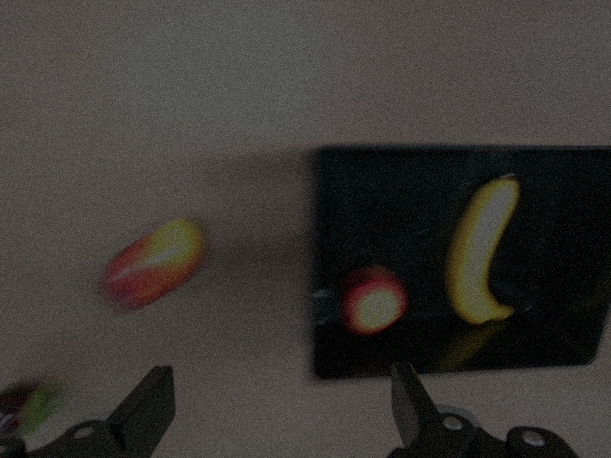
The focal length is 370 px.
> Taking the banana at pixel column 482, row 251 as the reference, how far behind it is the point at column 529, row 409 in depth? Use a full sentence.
Along the viewing axis, the point at column 529, row 409 lies beyond the banana at pixel column 482, row 251 by 14.4 centimeters.
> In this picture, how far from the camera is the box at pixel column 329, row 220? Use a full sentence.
The camera sees the box at pixel column 329, row 220 at a depth of 42.8 centimeters.
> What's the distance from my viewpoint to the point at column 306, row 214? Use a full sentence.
Along the camera's viewing axis, the point at column 306, row 214 is 42.6 centimeters out.
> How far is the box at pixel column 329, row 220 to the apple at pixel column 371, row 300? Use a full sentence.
Measured in 3D, the distance from the box at pixel column 329, row 220 to the apple at pixel column 371, row 300 is 10.1 centimeters.
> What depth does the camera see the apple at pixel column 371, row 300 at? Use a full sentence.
The image puts the apple at pixel column 371, row 300 at a depth of 41.4 centimeters.
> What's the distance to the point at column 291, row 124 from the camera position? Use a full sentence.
The point at column 291, row 124 sits 38.8 centimeters from the camera.
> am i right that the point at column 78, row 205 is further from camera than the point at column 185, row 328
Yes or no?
no
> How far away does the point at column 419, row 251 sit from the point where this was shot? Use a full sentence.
From the viewpoint of this photo, the point at column 419, row 251 is 45.4 centimeters away.
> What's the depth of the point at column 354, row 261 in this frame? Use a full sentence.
The z-distance from the camera to the point at column 354, row 261 is 45.1 centimeters.
